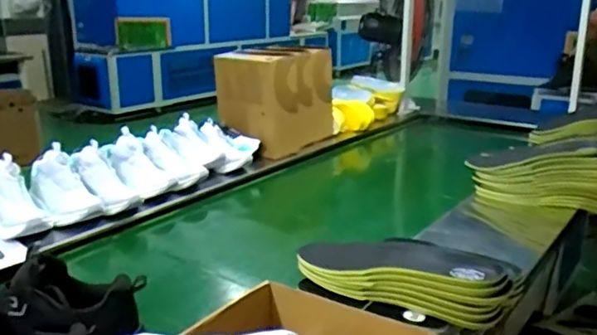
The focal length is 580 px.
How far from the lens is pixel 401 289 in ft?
2.393

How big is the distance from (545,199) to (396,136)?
2.934ft

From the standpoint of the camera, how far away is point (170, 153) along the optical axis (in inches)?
56.75

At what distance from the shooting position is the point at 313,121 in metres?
1.772

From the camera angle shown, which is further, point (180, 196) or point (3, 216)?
point (180, 196)

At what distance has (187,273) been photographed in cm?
105.4

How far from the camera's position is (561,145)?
1324 millimetres

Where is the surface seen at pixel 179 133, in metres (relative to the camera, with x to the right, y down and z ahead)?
(-0.306, -0.087, 1.488)

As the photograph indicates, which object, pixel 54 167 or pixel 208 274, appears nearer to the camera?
pixel 208 274

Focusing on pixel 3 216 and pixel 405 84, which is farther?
pixel 405 84

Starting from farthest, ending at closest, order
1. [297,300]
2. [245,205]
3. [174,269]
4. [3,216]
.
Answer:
[245,205] > [3,216] > [174,269] > [297,300]

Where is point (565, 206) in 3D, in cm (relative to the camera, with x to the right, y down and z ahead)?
(59.1, 8.5, 128.1)

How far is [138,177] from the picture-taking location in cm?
136.1

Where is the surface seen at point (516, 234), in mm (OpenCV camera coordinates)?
(502, 153, 1326)

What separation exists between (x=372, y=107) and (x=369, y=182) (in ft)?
0.896

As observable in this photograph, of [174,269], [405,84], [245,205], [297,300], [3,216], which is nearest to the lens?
[297,300]

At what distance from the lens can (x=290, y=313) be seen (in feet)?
2.511

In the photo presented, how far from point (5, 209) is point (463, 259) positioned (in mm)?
898

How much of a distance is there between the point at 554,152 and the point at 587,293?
1.074 metres

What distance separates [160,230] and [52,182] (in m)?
0.250

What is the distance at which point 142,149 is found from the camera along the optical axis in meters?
1.385

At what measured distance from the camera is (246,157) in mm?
1538

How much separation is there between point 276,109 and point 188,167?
0.297 meters
